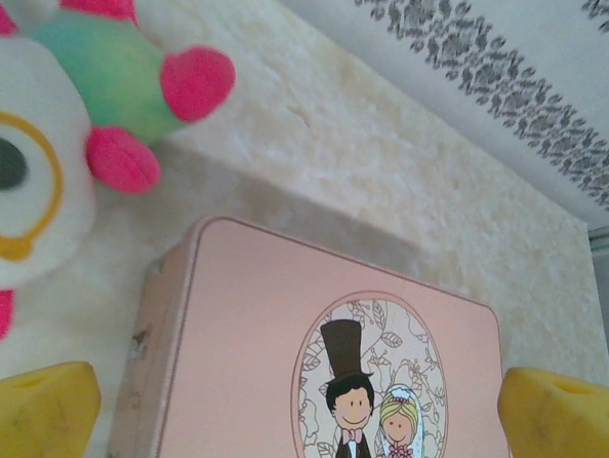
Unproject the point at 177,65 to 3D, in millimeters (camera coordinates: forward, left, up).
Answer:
(223, 70, 91)

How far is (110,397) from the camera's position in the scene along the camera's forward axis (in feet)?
0.715

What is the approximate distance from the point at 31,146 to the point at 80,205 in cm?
3.2

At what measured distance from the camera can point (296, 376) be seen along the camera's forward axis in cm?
19.2

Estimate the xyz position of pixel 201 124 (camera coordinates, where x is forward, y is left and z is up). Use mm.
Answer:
(302, 77, 78)

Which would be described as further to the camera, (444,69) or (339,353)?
(444,69)

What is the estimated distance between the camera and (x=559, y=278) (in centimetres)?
58.6

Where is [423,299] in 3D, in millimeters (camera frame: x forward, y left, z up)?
(262, -77, -46)

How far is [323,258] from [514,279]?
1.267 feet

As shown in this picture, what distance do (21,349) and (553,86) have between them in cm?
55.9

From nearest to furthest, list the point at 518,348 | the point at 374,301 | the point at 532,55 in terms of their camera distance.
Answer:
the point at 374,301 < the point at 532,55 < the point at 518,348

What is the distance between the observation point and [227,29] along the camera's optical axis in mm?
344

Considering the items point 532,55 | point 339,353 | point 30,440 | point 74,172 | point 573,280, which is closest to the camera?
point 30,440

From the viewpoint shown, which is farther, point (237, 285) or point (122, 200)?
point (122, 200)

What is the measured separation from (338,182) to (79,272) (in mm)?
227

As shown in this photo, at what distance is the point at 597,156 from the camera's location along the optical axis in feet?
1.861

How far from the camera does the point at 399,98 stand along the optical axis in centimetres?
47.0

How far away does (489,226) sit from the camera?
0.510m

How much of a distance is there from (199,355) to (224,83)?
0.146m

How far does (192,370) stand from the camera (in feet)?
0.539

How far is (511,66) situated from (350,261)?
14.18 inches

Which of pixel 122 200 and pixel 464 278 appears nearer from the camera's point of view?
pixel 122 200

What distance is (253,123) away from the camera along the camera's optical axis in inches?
13.08
